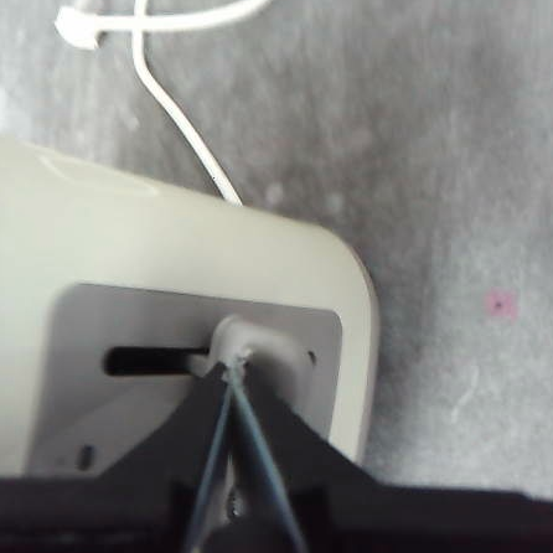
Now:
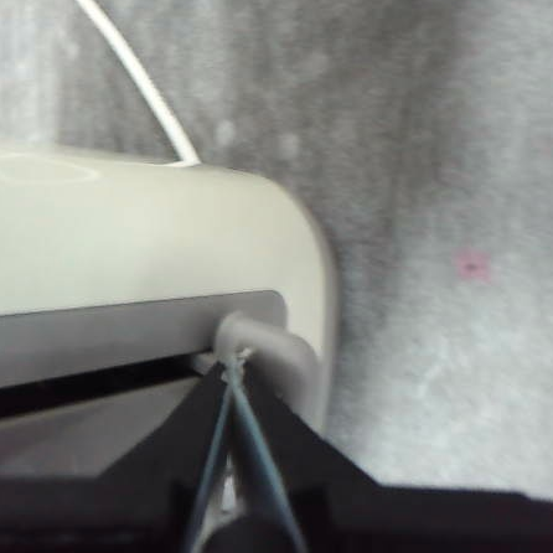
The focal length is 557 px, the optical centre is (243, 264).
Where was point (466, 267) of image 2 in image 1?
[494, 305]
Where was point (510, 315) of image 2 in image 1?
[533, 345]
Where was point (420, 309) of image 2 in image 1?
[453, 342]
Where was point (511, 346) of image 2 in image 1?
[535, 372]
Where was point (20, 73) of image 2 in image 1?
[77, 141]
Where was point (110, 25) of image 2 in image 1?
[172, 103]
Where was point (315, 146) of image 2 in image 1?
[359, 205]
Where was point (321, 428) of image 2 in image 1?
[358, 455]
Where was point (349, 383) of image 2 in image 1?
[386, 412]
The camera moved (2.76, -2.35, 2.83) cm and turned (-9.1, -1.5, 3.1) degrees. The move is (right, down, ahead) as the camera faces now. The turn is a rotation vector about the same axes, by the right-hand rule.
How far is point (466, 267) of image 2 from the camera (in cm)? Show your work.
Match in image 1: (494, 305)
Lens distortion: small
Corrected for the turn = (494, 305) rotated by (9.1, 1.5, -3.1) degrees = (512, 202)
Parallax in y = 202 - 267 = -65 px
Pixels from centre = 202 - 264 = -62 px
Depth = (focal length * move down - pixels from centre * move ahead) / parallax = (557 * (-2.35) - (-62) * 2.83) / (-65) = (-1308.95 - (-175.46)) / (-65) = -1133.49 / (-65) = 17.4 cm
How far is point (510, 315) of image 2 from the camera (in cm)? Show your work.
Match in image 1: (533, 345)
Lens distortion: small
Corrected for the turn = (533, 345) rotated by (9.1, 1.5, -3.1) degrees = (551, 240)
Parallax in y = 240 - 315 = -75 px
Pixels from centre = 240 - 264 = -24 px
Depth = (focal length * move down - pixels from centre * move ahead) / parallax = (557 * (-2.35) - (-24) * 2.83) / (-75) = (-1308.95 - (-67.92)) / (-75) = -1241.03 / (-75) = 16.5 cm
